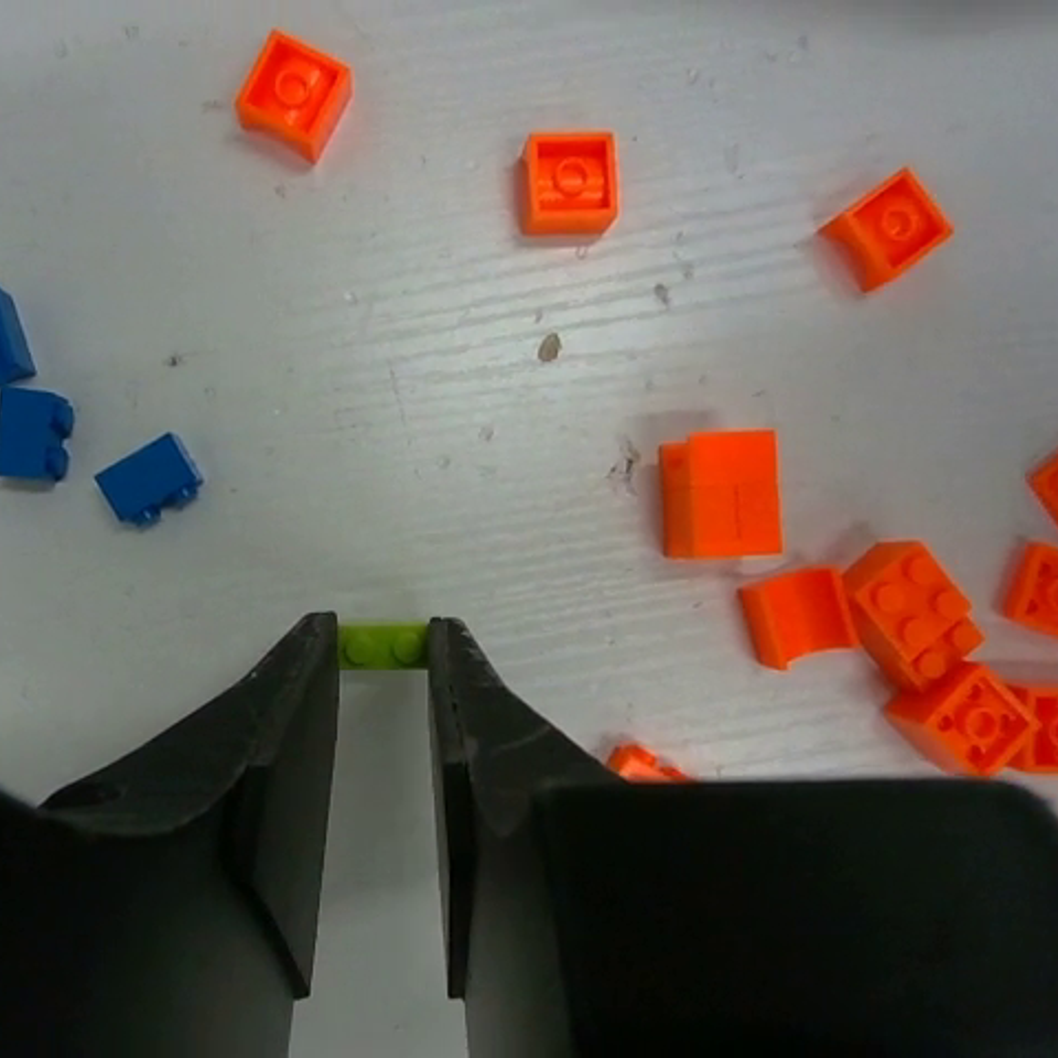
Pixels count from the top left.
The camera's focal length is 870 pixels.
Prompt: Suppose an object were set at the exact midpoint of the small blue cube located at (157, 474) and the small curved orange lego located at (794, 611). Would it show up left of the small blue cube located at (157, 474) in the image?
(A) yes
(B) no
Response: B

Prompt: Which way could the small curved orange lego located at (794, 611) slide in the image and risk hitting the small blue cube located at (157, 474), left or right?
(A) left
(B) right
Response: A

